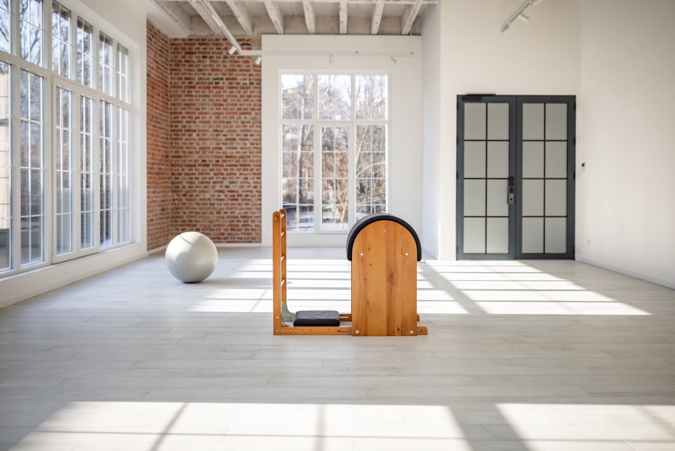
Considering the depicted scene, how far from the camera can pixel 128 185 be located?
840cm

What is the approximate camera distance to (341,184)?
10352mm

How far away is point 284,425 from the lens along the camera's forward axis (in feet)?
8.05

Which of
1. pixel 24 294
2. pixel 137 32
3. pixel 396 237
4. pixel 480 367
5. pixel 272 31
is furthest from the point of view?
pixel 272 31

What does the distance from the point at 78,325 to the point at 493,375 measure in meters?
3.19

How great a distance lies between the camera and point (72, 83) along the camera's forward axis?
21.3 ft

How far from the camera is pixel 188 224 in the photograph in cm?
1032

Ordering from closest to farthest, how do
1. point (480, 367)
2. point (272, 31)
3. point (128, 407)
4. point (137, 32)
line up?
point (128, 407)
point (480, 367)
point (137, 32)
point (272, 31)

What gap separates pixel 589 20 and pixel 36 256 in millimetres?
7949

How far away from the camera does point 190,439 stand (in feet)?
7.63

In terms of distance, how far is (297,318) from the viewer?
4.16 metres

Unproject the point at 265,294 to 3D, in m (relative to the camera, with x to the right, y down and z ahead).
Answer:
(-0.75, 0.72, 5.64)

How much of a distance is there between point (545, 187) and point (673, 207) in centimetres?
254

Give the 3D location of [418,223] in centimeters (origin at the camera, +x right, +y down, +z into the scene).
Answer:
(153, -3, 1025)

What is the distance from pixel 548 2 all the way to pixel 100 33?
258 inches

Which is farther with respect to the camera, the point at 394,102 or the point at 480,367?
the point at 394,102

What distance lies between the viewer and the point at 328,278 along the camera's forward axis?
664 cm

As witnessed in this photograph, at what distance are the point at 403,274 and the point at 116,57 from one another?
615 cm

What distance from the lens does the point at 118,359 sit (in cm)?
341

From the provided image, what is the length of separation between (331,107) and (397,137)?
4.54 feet

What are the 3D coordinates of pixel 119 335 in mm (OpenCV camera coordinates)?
(-1616, 814, 4004)

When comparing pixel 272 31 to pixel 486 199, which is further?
pixel 272 31

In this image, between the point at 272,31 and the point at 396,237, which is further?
the point at 272,31
